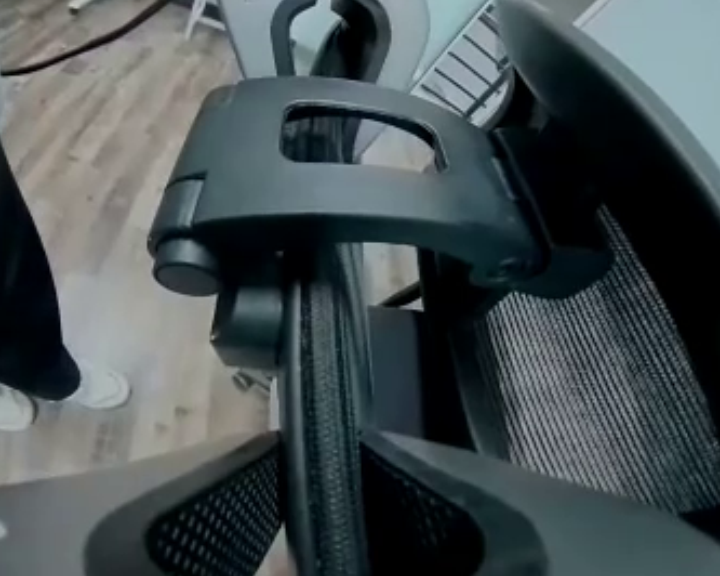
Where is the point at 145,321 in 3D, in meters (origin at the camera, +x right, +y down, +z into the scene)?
(-0.725, 0.118, 0.977)

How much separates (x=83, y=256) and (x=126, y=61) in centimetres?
129.8

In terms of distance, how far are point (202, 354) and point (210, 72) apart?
5.702ft

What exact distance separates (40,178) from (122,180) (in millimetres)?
336

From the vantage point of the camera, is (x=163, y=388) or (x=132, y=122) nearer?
(x=163, y=388)

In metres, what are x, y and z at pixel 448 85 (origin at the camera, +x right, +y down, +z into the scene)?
(0.986, -2.168, 3.164)

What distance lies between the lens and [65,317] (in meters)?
0.816

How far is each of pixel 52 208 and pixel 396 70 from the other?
54.38 inches

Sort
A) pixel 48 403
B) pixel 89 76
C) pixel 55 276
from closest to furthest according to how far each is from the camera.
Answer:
1. pixel 48 403
2. pixel 55 276
3. pixel 89 76

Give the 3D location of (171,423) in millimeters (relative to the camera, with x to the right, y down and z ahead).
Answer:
(-592, 437, 903)

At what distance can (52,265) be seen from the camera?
83.8 centimetres

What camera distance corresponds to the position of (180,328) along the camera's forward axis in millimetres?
1040

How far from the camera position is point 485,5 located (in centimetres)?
209.4

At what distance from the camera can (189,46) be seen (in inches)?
66.36

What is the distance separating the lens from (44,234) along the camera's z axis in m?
0.847

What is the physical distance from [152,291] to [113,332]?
20.1 centimetres

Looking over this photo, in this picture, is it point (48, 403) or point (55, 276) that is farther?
point (55, 276)

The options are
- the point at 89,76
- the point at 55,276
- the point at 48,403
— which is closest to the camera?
the point at 48,403

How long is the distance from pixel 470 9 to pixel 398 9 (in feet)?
9.995

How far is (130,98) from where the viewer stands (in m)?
1.278

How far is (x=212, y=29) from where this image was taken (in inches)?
75.34

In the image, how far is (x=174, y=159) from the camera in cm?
129.6
